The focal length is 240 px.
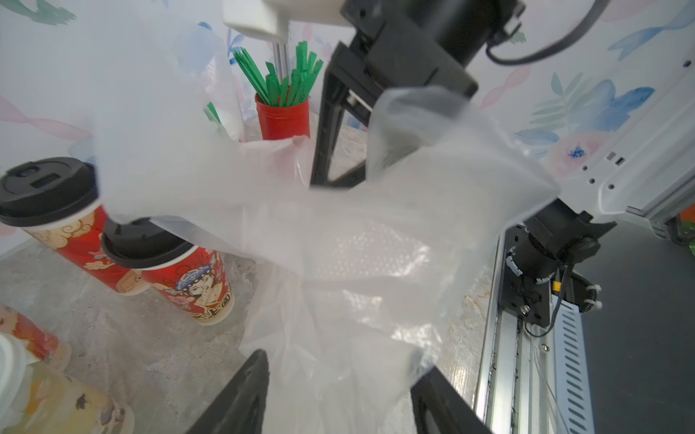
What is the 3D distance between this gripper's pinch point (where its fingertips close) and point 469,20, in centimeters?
14.6

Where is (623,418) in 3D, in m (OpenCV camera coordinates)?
(0.349, 0.229, 0.300)

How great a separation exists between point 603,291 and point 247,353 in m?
0.574

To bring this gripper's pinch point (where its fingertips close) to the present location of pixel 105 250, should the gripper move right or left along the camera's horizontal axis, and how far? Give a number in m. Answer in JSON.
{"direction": "left", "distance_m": 0.211}

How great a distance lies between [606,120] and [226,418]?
29.55 inches

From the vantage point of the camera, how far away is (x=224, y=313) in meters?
0.341

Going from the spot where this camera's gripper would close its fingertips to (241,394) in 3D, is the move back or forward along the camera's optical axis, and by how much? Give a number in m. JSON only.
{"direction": "back", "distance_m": 0.025}

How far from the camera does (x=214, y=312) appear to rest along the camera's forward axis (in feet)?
1.052

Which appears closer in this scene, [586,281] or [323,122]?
[323,122]

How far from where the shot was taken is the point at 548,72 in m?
0.492

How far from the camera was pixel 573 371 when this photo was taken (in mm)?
333

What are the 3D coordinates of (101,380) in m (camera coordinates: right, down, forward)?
(-0.291, 0.180, 0.292)

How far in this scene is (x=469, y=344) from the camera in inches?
13.78

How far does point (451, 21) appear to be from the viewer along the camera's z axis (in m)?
0.107

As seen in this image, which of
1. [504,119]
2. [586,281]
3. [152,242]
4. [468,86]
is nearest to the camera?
[468,86]

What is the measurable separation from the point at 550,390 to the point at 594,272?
0.255 m

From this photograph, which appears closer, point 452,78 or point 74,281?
point 452,78

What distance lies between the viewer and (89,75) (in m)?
0.427

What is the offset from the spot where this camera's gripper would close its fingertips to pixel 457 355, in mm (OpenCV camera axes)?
(161, 126, 244)

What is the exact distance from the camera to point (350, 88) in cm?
12.5

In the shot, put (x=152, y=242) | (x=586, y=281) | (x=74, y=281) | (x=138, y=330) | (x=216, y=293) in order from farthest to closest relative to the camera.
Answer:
(x=586, y=281), (x=74, y=281), (x=138, y=330), (x=216, y=293), (x=152, y=242)

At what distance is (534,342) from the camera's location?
35.4cm

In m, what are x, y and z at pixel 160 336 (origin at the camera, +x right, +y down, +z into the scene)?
(-0.246, 0.146, 0.328)

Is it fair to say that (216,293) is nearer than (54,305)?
Yes

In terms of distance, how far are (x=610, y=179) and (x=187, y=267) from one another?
0.477 meters

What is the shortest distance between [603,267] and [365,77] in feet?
1.935

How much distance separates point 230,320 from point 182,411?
0.335ft
